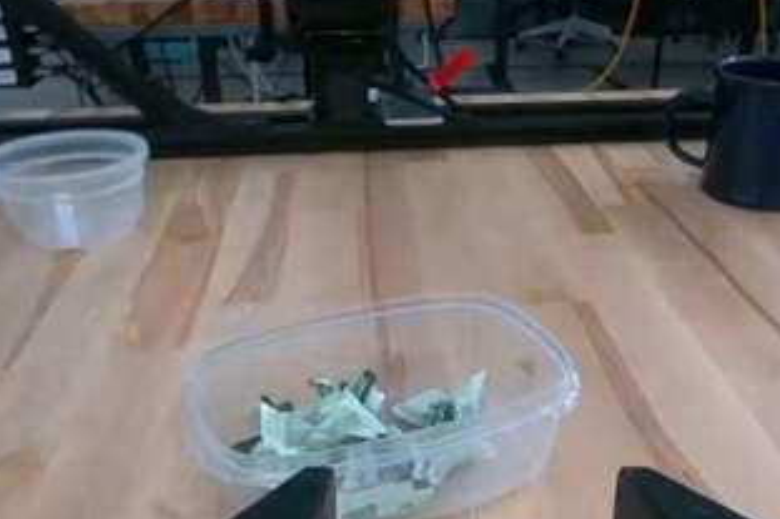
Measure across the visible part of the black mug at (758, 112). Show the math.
True size ≈ 11.0 cm
Edges: (735, 205), (772, 59)
Size in pixels = sqrt((772 - 735)^2 + (205 - 59)^2) = 151 px
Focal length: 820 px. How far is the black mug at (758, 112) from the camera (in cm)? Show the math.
Distance = focal length * true size / size in pixels = 820 * 11.0 / 151 = 59.7 cm
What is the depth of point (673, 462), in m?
0.338
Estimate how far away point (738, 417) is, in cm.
36.5
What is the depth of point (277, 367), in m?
0.350
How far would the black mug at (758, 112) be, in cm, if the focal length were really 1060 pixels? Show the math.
Distance = focal length * true size / size in pixels = 1060 * 11.0 / 151 = 77.2 cm
